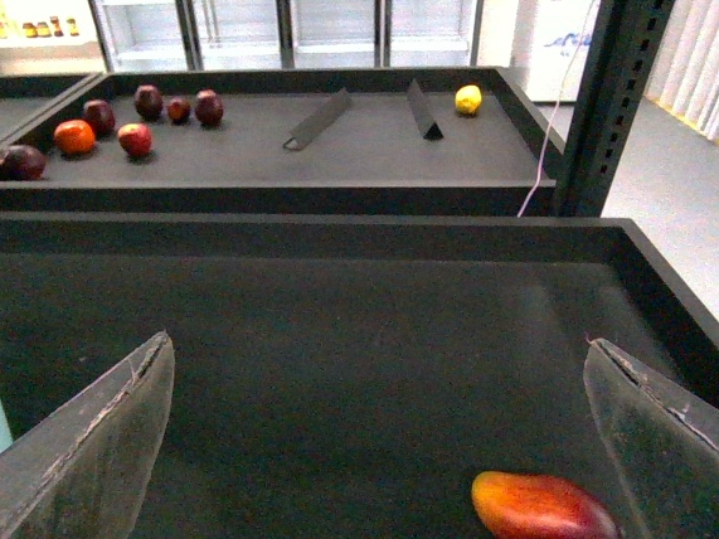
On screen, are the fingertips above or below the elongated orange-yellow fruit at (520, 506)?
above
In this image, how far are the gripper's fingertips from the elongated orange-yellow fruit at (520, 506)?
16.5 in
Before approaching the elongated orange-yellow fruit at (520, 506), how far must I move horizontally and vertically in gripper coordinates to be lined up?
right by 5.9 in, down by 13.6 in
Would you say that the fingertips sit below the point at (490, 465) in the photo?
no
